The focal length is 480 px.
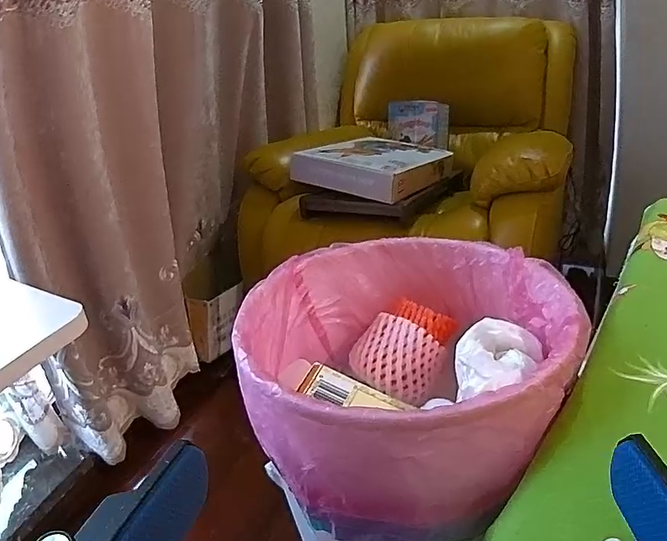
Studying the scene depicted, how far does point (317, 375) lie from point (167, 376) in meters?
1.041

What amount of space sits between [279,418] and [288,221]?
40.55 inches

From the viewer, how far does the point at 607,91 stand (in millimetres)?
1502

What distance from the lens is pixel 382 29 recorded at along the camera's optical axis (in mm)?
1690

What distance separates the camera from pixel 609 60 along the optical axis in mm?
1447

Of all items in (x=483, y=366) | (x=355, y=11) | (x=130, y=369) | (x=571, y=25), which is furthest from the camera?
(x=355, y=11)

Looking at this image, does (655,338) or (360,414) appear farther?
(655,338)

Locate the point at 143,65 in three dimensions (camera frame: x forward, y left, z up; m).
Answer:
(1.046, 0.477, 0.500)

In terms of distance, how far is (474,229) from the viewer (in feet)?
3.486

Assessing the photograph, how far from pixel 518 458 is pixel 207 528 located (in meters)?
0.953

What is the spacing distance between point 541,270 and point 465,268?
0.077 meters

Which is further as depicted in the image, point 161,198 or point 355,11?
point 355,11

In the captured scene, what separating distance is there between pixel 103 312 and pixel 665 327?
3.549 ft

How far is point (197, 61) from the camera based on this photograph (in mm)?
1247

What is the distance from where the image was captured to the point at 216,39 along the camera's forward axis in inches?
51.73

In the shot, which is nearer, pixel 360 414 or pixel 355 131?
pixel 360 414

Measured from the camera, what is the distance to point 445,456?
22.8 centimetres

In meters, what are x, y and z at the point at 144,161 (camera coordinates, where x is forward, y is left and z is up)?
(1.118, 0.474, 0.272)

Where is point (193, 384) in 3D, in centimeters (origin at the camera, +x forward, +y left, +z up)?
(144.2, 44.4, -34.3)

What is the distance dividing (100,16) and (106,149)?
0.316 m

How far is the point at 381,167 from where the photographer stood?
43.26 inches

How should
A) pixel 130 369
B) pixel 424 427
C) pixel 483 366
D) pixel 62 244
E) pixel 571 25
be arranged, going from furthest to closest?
pixel 571 25 → pixel 130 369 → pixel 62 244 → pixel 483 366 → pixel 424 427

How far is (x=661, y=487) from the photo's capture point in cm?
7.2
